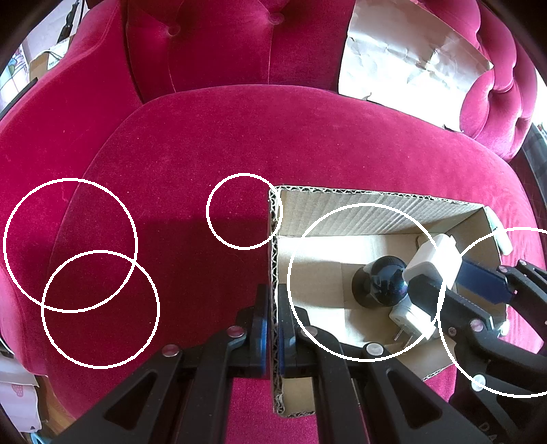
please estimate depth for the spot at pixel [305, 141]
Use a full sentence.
The range from the camera to the spot at pixel [305, 141] is 0.227m.
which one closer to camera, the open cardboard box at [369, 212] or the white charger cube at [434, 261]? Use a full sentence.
Looking at the open cardboard box at [369, 212] and the white charger cube at [434, 261], the camera sits closer to the white charger cube.
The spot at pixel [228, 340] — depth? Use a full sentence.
The spot at pixel [228, 340] lies at roughly 0.073m from the camera.
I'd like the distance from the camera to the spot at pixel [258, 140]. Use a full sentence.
From the lens, the spot at pixel [258, 140] is about 0.225m away.
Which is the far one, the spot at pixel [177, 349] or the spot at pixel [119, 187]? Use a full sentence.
When the spot at pixel [177, 349] and the spot at pixel [119, 187] are compared by camera distance, the farther is the spot at pixel [119, 187].
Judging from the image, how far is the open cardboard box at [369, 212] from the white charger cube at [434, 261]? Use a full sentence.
The distance separating the open cardboard box at [369, 212] and the white charger cube at [434, 261] is roughly 0.061m.
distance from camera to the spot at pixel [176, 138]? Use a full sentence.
Seen from the camera, the spot at pixel [176, 138] lies at a depth of 0.230m.
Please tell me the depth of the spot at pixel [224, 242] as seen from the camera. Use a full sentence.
The distance between the lens and the spot at pixel [224, 242] is 0.173m.
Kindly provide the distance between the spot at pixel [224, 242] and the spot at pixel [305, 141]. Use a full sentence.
The spot at pixel [305, 141] lies at a distance from the spot at pixel [224, 242] of about 0.150m.
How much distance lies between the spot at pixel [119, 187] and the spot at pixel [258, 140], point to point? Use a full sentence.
A straight line from the spot at pixel [119, 187] to the spot at pixel [258, 140] would be 0.177m long.
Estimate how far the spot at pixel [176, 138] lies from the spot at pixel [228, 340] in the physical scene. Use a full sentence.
The estimated distance from the spot at pixel [176, 138] to the spot at pixel [228, 340] is 0.255m.
